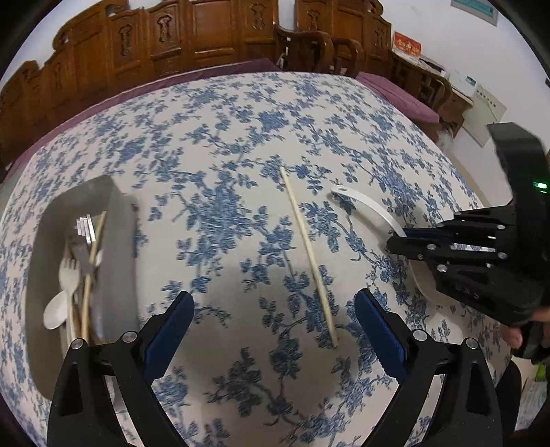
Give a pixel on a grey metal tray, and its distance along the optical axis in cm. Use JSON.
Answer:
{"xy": [117, 220], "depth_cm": 14.6}

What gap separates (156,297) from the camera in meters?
0.155

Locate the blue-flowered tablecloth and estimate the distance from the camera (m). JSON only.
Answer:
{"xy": [223, 144], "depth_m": 0.259}

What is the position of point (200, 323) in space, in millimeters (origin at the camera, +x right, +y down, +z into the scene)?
(-59, 70, 149)

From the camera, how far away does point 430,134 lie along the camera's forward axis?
835 mm

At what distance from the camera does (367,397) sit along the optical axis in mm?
122

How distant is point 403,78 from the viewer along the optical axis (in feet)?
2.903

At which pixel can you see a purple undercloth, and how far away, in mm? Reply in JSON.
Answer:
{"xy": [406, 100], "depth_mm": 717}

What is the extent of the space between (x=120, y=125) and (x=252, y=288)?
411 mm

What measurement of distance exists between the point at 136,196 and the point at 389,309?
0.292 meters

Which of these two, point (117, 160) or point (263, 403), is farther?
point (117, 160)

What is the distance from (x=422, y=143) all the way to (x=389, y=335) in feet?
1.432

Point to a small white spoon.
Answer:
(57,311)

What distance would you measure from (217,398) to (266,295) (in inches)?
3.72

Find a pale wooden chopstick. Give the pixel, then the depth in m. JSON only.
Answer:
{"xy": [309, 254], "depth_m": 0.184}

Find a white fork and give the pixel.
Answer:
(69,275)

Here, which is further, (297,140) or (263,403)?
(297,140)

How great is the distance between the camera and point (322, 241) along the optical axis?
0.195m

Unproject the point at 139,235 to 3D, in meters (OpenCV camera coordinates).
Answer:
(-0.137, 0.001, 0.183)

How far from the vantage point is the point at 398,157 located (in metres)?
0.280

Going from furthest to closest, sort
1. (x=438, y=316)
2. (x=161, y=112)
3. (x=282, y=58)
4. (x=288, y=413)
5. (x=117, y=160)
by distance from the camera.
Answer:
(x=282, y=58) → (x=161, y=112) → (x=117, y=160) → (x=438, y=316) → (x=288, y=413)

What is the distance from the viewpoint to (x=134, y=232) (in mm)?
184

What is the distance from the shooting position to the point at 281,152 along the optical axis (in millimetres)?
257
